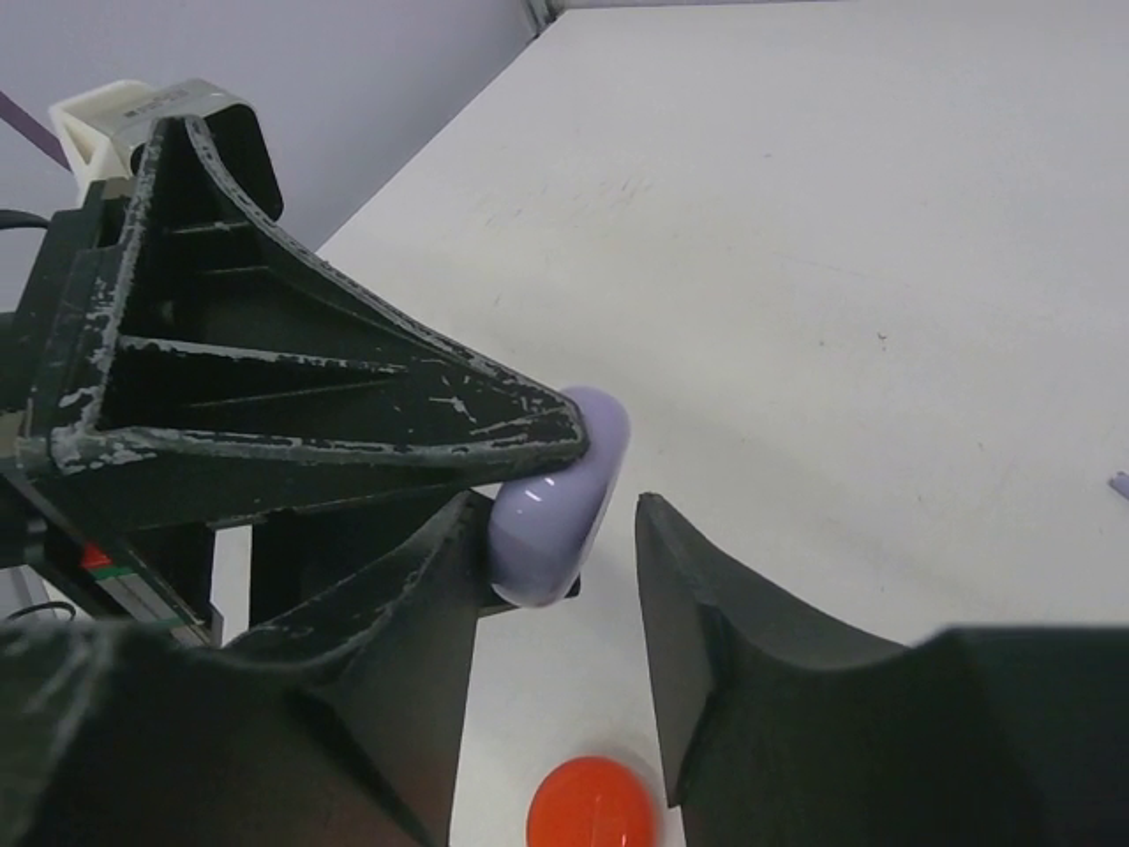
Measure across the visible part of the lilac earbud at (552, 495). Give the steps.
Physical size ≈ 1.8 cm
Edge pixels: (515, 480), (601, 516)
Size in the image = √((601 − 515)² + (516 − 480)²) = 93 px
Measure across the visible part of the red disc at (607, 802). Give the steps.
Physical size ≈ 4.4 cm
Edge pixels: (533, 802), (651, 802)
Size in the image = 651 − 533 = 118 px
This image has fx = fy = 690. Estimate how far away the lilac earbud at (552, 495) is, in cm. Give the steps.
Distance = focal length × physical size ÷ size in the image = 690 × 1.8 ÷ 93 = 13.4 cm
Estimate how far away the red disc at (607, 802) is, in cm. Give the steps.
Distance = focal length × physical size ÷ size in the image = 690 × 4.4 ÷ 118 = 25.7 cm
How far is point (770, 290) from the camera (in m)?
0.381
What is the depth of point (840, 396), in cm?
32.6
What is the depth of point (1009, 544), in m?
0.261
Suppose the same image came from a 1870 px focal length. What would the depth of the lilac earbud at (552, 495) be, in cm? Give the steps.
Distance = focal length × physical size ÷ size in the image = 1870 × 1.8 ÷ 93 = 36.2 cm
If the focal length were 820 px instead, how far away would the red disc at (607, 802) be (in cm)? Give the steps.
Distance = focal length × physical size ÷ size in the image = 820 × 4.4 ÷ 118 = 30.6 cm
